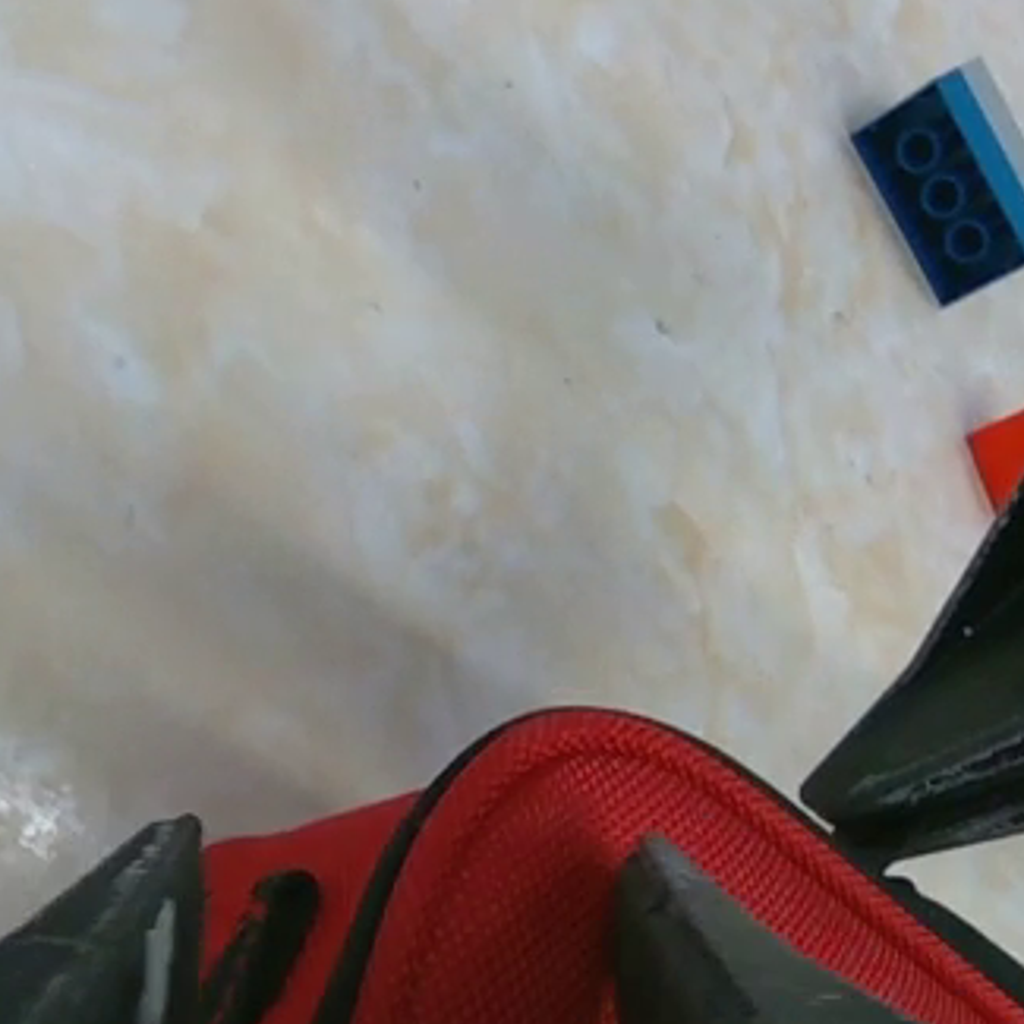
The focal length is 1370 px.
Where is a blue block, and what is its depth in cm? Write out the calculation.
Position in the image: (946, 155)
Edge pixels: (914, 94), (1007, 273)
Size in the image = √((1007 − 914)² + (273 − 94)²) = 202 px
True size ≈ 6.3 cm
Depth = focal length × true size ÷ size in the image = 1370 × 6.3 ÷ 202 = 42.7 cm
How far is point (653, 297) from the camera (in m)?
0.35
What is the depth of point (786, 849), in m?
0.17
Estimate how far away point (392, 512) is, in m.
0.28
